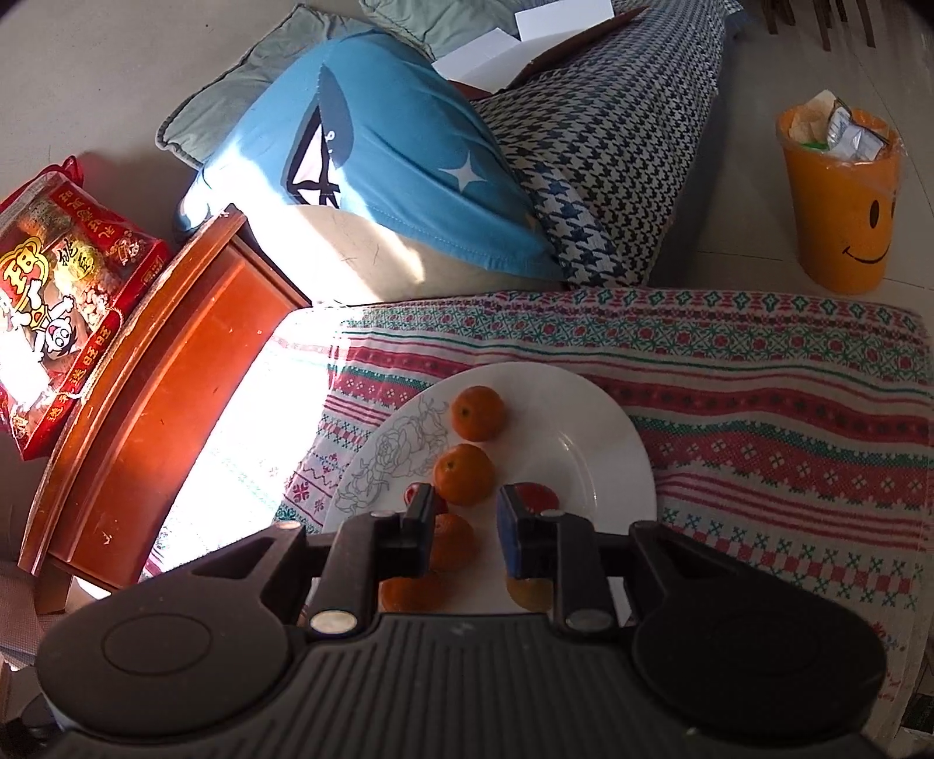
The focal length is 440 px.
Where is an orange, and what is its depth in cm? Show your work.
Pixel: (464, 474)
Edges: (447, 451), (481, 502)
Span in pixels = √((481 − 447)² + (502 − 451)²) = 61 px
Physical span ≈ 3.2 cm
Distance from the camera = focal length × physical span / span in pixels = 440 × 3.2 / 61 = 23.1 cm
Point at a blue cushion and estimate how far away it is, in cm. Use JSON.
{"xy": [380, 164], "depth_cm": 24.5}
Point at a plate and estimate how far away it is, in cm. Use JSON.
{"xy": [590, 432], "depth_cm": 20.7}
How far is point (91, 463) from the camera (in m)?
0.337
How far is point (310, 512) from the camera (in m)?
0.304
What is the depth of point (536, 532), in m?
0.096
